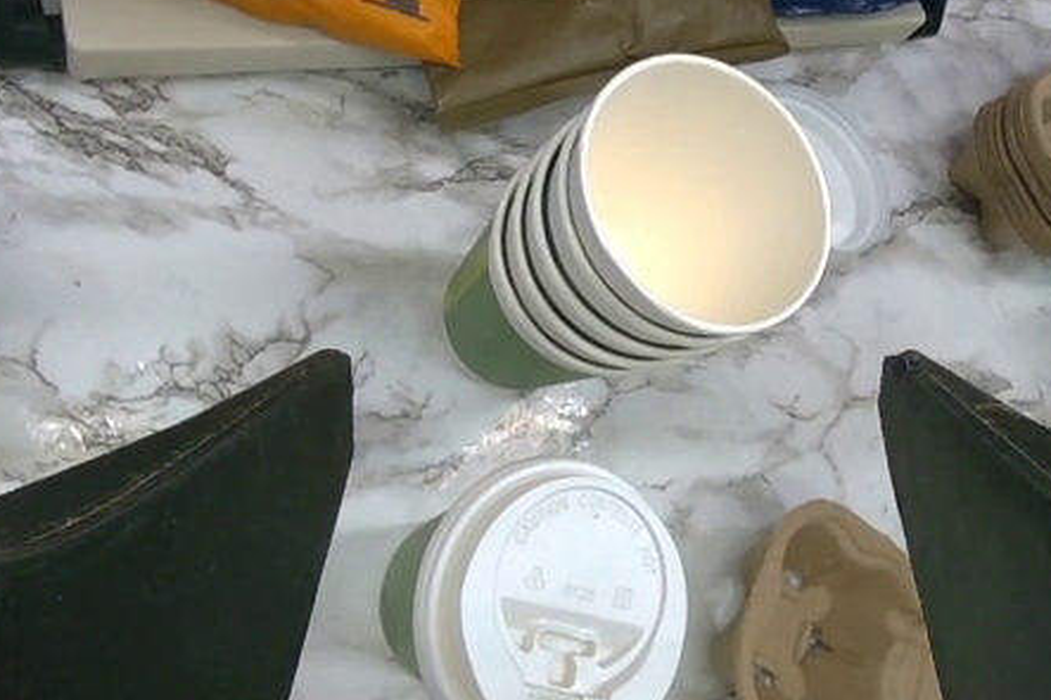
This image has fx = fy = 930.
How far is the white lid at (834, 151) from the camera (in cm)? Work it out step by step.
True span ≈ 8.4 cm
Edges: (813, 94), (871, 245)
Span in pixels = sqrt((871 - 813)^2 + (245 - 94)^2) = 162 px
Depth = focal length * true span / span in pixels = 930 * 8.4 / 162 = 48.2 cm
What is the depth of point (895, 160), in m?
0.58
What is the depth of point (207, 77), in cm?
38.8
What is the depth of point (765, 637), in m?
0.43
